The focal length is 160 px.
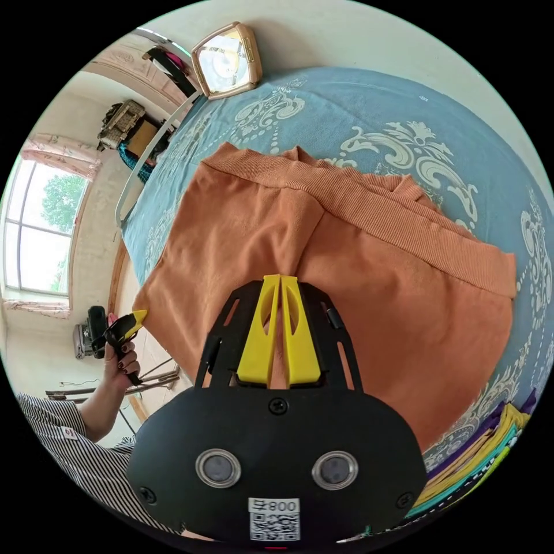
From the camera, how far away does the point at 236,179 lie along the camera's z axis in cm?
24.6

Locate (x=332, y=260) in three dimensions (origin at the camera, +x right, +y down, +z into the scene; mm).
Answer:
(59, -24, 175)

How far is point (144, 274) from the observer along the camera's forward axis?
0.438 meters

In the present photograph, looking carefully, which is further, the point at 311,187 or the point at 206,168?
the point at 206,168

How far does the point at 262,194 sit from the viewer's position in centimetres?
22.6

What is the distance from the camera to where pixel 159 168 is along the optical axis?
536 millimetres

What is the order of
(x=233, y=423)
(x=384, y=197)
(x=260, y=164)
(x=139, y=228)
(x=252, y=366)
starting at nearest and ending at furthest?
(x=233, y=423) → (x=252, y=366) → (x=384, y=197) → (x=260, y=164) → (x=139, y=228)

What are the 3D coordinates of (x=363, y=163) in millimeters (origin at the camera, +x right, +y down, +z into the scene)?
(134, -188, 196)

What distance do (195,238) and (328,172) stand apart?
0.825 feet

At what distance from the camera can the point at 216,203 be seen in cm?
26.6

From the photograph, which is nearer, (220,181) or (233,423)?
(233,423)

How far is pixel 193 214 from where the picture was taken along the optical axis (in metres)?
0.281

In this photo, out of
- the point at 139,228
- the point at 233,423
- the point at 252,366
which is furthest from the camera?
the point at 139,228

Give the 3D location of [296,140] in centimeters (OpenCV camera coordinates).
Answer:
(3.5, -28.2, 25.0)

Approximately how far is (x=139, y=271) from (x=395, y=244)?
718 mm

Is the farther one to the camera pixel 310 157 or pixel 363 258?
pixel 310 157

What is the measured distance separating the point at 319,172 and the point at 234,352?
0.223m

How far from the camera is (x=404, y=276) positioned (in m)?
0.146

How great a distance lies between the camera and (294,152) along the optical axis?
8.56 inches

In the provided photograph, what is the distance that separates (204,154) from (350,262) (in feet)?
1.725

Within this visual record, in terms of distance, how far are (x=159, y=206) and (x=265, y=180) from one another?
487 mm

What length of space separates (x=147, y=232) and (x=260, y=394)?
68.3 centimetres

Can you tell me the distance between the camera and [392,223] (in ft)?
0.505
